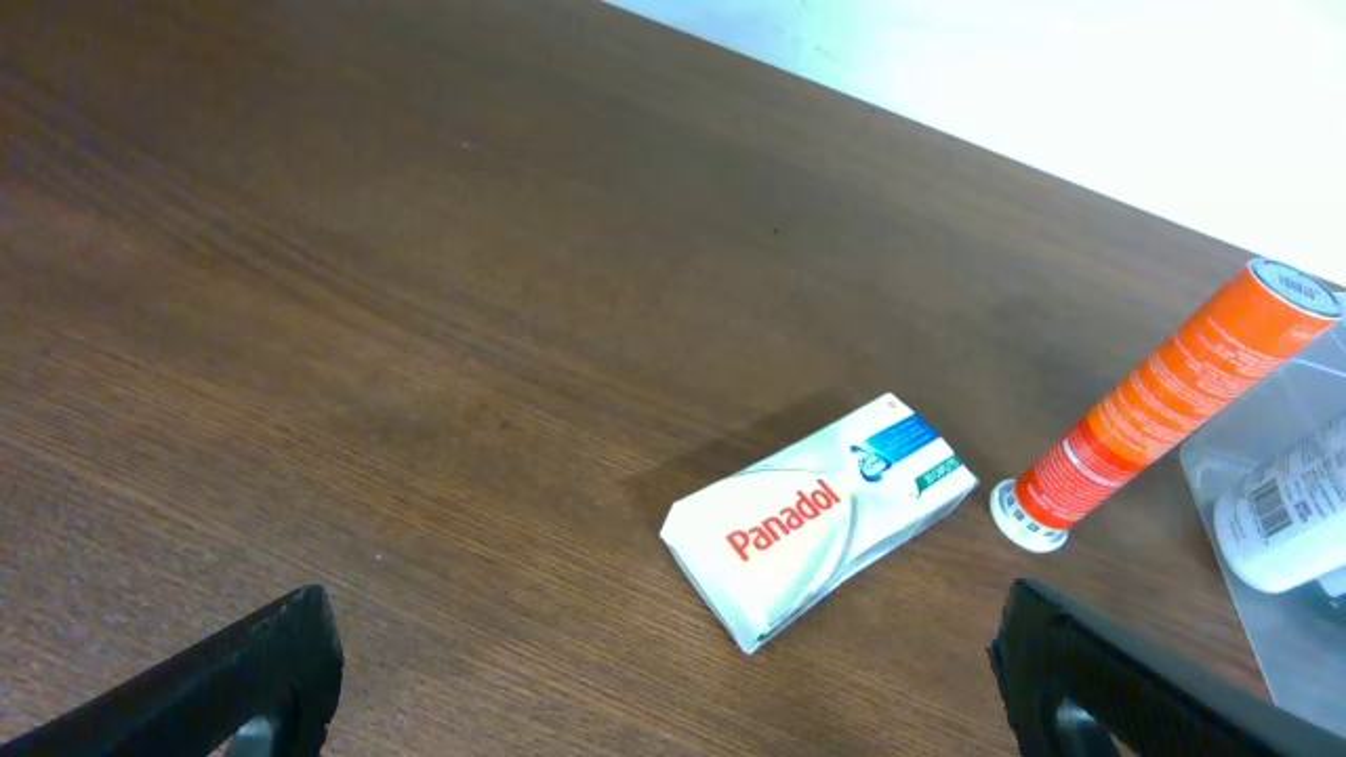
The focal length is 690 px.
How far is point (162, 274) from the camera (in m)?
0.28
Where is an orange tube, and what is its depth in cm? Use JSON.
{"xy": [1273, 308], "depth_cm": 19.7}
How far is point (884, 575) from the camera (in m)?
0.26
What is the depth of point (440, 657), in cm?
20.7
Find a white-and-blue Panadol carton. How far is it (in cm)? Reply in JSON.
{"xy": [779, 533], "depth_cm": 23.1}
